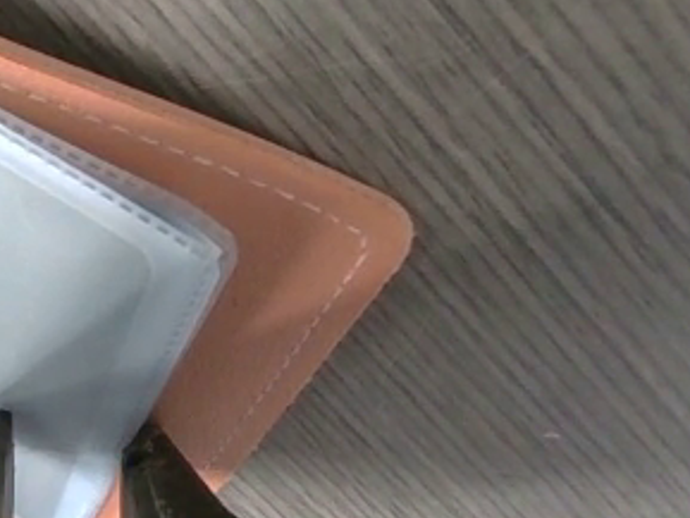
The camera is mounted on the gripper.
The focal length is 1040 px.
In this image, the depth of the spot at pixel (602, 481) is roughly 12.9 cm.
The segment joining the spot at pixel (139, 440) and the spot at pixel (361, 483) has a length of 3.2 cm.
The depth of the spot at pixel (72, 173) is 10.3 cm.
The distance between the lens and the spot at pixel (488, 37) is 9.4 cm.
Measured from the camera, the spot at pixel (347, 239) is 10.8 cm away.
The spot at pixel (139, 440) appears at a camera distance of 12.8 cm.
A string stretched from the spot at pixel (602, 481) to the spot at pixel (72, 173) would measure 7.1 cm.
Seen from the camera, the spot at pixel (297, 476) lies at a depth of 14.7 cm.
